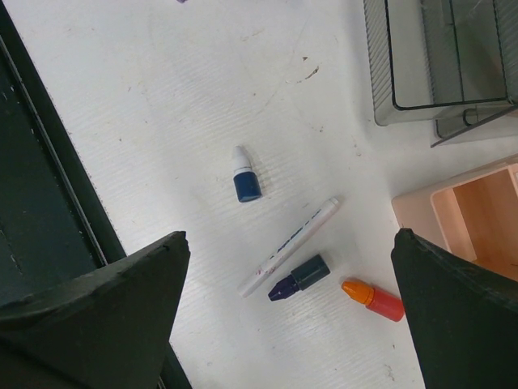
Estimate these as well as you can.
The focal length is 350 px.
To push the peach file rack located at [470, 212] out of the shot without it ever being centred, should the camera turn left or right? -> left
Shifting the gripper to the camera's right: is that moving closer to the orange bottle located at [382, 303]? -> yes
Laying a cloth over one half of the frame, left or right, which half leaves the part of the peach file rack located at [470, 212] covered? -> right
